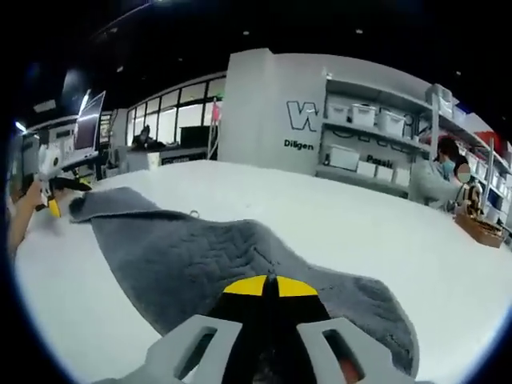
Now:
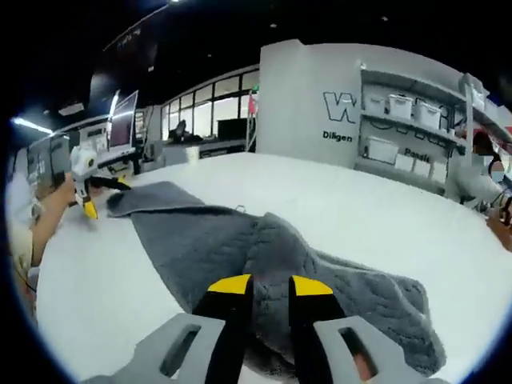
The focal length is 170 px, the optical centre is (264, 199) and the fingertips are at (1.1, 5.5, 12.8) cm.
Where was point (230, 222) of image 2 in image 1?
[183, 227]
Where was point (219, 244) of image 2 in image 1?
[173, 248]
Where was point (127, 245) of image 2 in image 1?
[87, 250]
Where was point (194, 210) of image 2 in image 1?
[149, 214]
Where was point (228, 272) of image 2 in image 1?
[181, 276]
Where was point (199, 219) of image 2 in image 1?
[154, 224]
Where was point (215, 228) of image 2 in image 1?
[169, 233]
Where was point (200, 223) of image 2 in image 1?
[155, 228]
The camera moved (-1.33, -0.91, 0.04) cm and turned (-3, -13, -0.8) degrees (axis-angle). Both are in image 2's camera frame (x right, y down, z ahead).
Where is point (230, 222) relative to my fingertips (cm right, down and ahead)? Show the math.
Same point in image 1: (183, 227)
Lens distortion: small
Corrected for the turn = (183, 227) rotated by (3, 13, 0.8) degrees = (226, 215)
Shift in y = 215 − 222 = -7 px, too small to triangulate
Depth by eye ≈ 28.3 cm
Right of the camera ≈ -5.9 cm
Down from the camera ≈ 3.8 cm
From the fingertips = (right, down, depth) − fingertips = (-5.9, 3.8, 28.3) − (1.1, 5.5, 12.8) = (-7.0, -1.7, 15.5) cm
Would closing now pinch that exact spot? no
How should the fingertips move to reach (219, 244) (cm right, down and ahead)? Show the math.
Same point in image 1: (173, 248)
Lens distortion: too large to triangulate
Depth by eye ≈ 22.8 cm
Right of the camera ≈ -6.4 cm
Down from the camera ≈ 6.4 cm
From the fingertips = (right, down, depth) − fingertips = (-6.4, 6.4, 22.8) − (1.1, 5.5, 12.8) = (-7.5, 0.9, 10.0) cm
Would closing now pinch that exact spot? no
